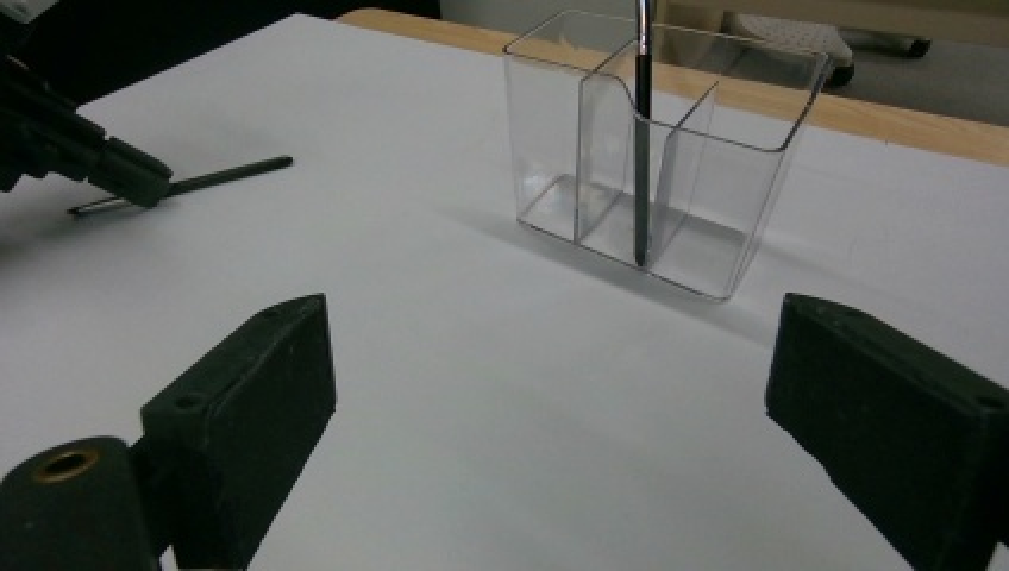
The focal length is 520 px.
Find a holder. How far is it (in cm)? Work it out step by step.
Position in the image: (736, 86)
Edges: (508, 73), (780, 182)
Span in the image = sqrt((780 - 508)**2 + (182 - 73)**2) = 293 px
Physical span ~ 12.5 cm
Depth = focal length * physical span / span in the image = 520 * 12.5 / 293 = 22.2 cm
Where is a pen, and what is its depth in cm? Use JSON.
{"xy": [198, 184], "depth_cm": 35.6}
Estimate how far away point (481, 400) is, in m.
0.224
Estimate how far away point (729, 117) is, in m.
0.248
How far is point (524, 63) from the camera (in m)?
0.228
